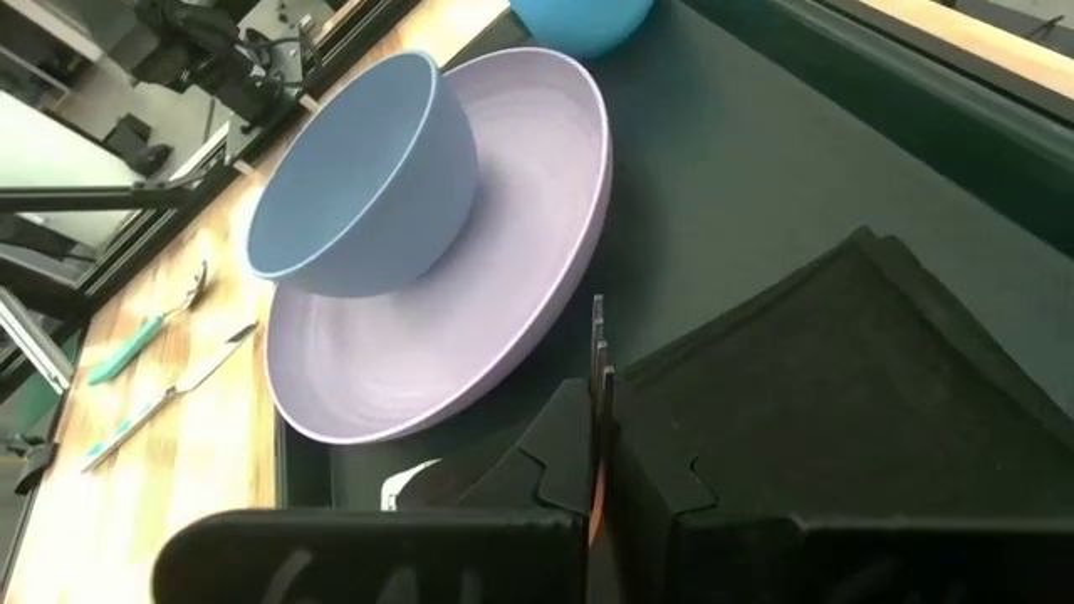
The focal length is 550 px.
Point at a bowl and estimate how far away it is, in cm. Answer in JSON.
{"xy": [405, 183], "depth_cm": 24.5}
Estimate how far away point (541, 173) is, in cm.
30.4
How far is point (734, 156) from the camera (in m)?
0.251
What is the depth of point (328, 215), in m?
0.352
